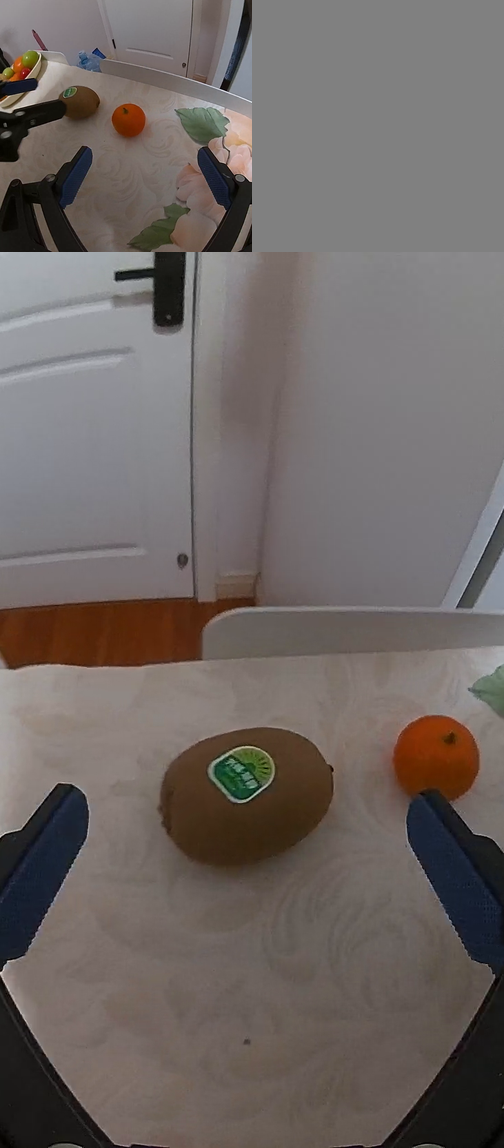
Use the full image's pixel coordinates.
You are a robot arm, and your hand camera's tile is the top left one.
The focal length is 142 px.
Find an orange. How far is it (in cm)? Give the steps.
Pixel: (129, 119)
Endpoints: (113, 126), (145, 114)
Size in pixels = sqrt((145 - 113)^2 + (126 - 114)^2) = 34 px
Actual size ≈ 3.7 cm
Distance = focal length * actual size / size in pixels = 142 * 3.7 / 34 = 15.5 cm
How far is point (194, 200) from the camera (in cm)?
11.3
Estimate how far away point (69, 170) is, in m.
0.074
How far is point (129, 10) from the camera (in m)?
0.928
